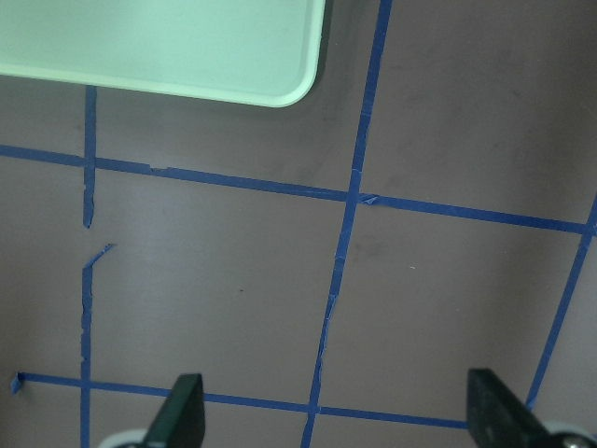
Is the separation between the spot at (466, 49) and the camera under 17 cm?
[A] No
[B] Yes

[A] No

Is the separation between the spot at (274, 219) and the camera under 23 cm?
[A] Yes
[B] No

[B] No

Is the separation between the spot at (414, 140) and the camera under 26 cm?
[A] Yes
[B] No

[B] No

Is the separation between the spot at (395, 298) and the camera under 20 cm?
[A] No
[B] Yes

[A] No

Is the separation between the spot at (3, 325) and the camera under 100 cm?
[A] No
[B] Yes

[B] Yes

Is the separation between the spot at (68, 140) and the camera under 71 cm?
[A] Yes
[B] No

[A] Yes

